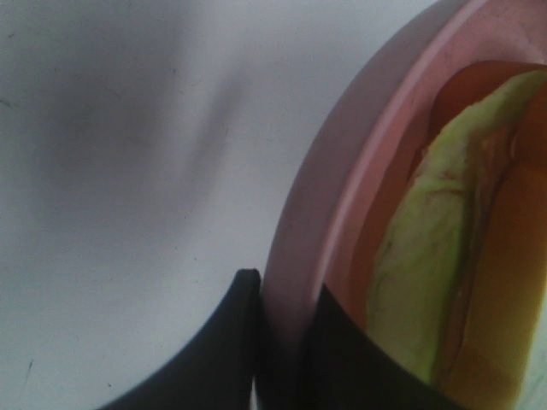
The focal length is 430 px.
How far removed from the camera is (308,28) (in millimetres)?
266

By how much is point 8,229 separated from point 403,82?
171 mm

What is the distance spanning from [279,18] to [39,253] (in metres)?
0.177

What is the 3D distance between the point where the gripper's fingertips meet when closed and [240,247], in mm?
143

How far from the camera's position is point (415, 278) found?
0.423ft

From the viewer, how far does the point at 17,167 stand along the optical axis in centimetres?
17.9

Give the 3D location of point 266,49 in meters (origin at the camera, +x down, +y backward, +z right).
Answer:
(-0.081, -0.248, -0.004)

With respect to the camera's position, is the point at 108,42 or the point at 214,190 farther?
the point at 214,190

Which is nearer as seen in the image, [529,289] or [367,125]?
[367,125]

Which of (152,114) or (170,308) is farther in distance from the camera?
(170,308)

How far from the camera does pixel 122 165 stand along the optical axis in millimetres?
207

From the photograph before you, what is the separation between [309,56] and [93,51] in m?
0.132

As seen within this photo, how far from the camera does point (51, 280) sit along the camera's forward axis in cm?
19.6

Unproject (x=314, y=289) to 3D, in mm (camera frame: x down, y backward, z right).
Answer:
(20, -86, 8)

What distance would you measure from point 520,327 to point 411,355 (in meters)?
0.032

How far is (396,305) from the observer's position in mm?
129

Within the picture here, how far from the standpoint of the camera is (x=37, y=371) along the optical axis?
7.82 inches

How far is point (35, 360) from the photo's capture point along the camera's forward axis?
0.197 meters

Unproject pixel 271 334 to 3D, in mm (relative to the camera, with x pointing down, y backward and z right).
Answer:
(31, -92, 0)

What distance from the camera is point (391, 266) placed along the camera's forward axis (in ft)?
0.420

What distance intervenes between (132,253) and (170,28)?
0.113 m

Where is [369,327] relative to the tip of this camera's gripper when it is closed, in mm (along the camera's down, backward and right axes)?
(10, -9, 29)

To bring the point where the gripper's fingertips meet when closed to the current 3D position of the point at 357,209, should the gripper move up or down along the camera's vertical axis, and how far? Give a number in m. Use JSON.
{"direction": "up", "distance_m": 0.025}

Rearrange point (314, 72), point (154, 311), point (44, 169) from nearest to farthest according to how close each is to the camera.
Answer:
point (44, 169) → point (154, 311) → point (314, 72)

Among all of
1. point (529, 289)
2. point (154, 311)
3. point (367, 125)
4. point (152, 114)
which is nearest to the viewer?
point (367, 125)

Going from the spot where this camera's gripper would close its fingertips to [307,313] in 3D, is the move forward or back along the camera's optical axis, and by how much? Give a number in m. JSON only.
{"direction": "back", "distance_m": 0.030}

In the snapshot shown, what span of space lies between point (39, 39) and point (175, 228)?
0.108m
